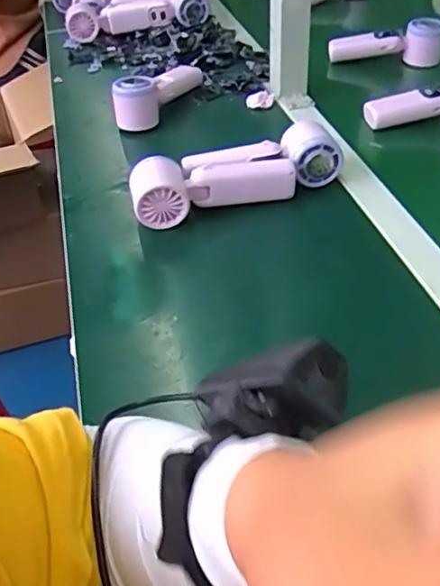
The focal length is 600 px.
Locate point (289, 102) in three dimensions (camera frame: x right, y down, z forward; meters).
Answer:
(0.096, -0.261, 0.807)

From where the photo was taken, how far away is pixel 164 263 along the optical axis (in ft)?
1.867

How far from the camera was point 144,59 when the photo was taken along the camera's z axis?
93.9cm

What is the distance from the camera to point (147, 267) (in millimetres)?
570

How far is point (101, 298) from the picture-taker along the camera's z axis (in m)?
0.530

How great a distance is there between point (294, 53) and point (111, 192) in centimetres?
32.2

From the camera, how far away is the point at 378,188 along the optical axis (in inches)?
26.73

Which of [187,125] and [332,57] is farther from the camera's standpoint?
[332,57]

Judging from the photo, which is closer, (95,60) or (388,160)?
(388,160)

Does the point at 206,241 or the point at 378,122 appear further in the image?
the point at 378,122

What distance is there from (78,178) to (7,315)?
0.869 metres

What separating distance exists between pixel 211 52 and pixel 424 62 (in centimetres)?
32.1

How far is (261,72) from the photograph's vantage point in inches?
33.86

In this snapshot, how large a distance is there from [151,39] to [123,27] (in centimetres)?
9.1

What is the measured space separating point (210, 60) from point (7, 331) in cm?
90.2

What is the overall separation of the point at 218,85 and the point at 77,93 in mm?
223

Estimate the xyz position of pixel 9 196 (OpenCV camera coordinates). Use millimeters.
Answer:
(-457, -210, 1289)

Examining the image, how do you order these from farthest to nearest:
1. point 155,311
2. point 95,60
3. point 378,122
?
point 95,60 → point 378,122 → point 155,311

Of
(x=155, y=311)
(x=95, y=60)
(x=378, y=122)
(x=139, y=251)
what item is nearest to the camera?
(x=155, y=311)

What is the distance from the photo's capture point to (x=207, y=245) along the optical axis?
597mm

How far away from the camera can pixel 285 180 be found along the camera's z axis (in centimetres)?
60.9

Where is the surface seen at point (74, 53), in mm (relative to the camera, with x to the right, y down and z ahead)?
(-242, -397, 975)

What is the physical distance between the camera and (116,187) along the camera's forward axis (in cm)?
67.2
